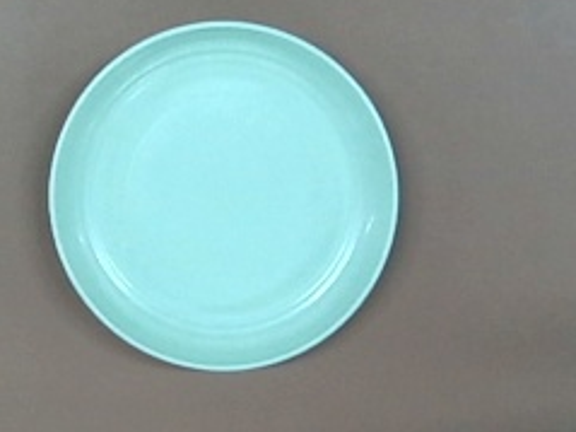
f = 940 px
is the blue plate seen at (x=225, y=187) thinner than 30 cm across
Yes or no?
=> Yes.
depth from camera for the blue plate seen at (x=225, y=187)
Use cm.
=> 55.1
